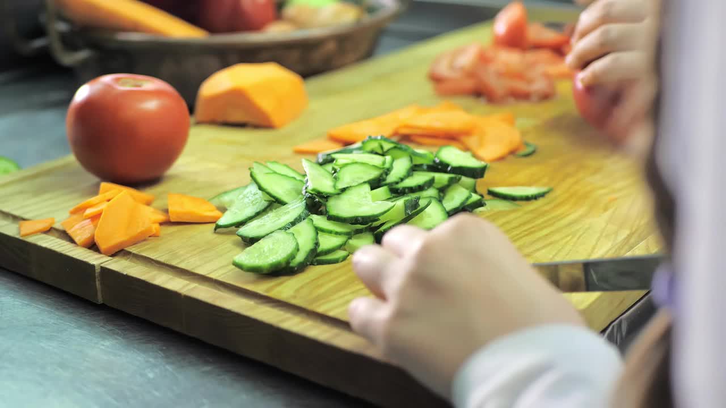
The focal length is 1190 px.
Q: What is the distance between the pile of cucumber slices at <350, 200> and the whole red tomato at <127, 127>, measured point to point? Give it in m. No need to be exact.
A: ~0.17 metres
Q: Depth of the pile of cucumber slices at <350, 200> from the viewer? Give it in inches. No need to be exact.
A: ~28 inches
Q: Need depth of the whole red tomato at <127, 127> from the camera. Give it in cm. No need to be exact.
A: ~77 centimetres
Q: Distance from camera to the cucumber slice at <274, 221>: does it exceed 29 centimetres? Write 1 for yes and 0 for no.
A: 1
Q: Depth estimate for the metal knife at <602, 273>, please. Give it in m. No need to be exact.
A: ~0.57 metres
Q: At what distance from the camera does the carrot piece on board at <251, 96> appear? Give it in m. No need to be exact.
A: ~0.92 metres
